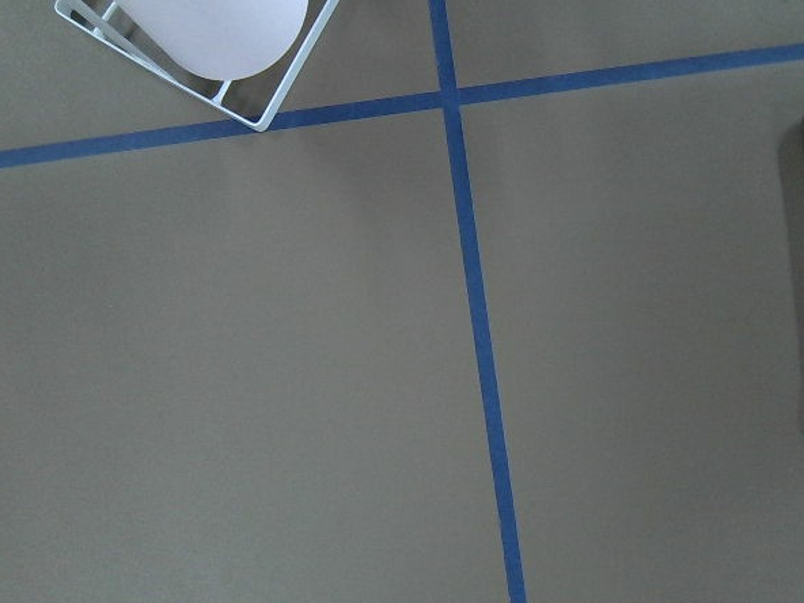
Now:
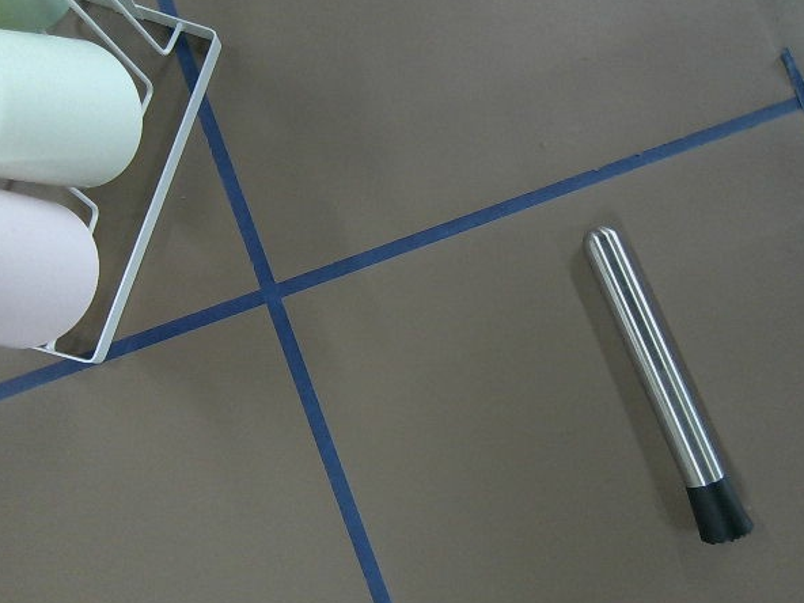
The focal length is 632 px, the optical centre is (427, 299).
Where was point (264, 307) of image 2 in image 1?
[439, 111]
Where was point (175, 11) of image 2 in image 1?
out of view
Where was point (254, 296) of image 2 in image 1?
[431, 97]
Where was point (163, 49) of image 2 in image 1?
out of view
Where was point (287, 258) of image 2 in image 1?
[474, 63]
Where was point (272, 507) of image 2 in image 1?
[407, 318]
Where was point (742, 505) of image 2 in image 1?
out of view
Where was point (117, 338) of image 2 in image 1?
[283, 110]
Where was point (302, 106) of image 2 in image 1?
out of view
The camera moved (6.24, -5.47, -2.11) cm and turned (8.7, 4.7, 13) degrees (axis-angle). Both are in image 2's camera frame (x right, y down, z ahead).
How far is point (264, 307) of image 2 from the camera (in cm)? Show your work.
In image 1: (439, 111)
Lens distortion: small
With the camera's turn undone = (439, 111) rotated by (-8.7, -4.7, -13) degrees = (357, 218)
Disparity in x = 357 - 264 = 93 px
Pixels from centre = 357 - 427 = -70 px
Depth = (focal length * move right - pixels from centre * move ahead) / disparity = (632 * 6.24 - (-70) * (-2.11)) / 93 = (3943.68 - 147.7) / 93 = 3795.98 / 93 = 40.8 cm
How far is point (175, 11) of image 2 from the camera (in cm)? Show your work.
In image 1: out of view, so can't triangulate
Depth ≈ 42.7 cm
